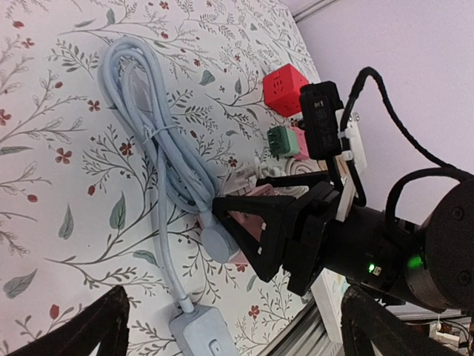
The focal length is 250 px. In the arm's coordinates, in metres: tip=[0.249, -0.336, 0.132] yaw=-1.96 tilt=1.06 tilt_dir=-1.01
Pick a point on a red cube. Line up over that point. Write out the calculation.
Red cube: at (284, 83)
Spot straight below the gripper: (118, 278)
Gap right in the picture ≈ 0.193 m
Gap up in the picture ≈ 0.281 m
Picture right, in the arm's axes = (cos(yaw), sin(yaw)) = (cos(-1.96), sin(-1.96)) = (-0.379, -0.925)
Picture up, in the arm's axes = (-sin(yaw), cos(yaw)) = (0.925, -0.379)
Move = gap right · picture right + gap up · picture up = 0.193 · (-0.379, -0.925) + 0.281 · (0.925, -0.379) = (0.187, -0.285) m
Target = tip + move = (0.249, -0.336) + (0.187, -0.285) = (0.436, -0.621) m
Length of the move = √(0.187² + (-0.285)²) = 0.341 m
Lined up before the move (within 0.02 m)? 0.341 ≥ 0.02, so no
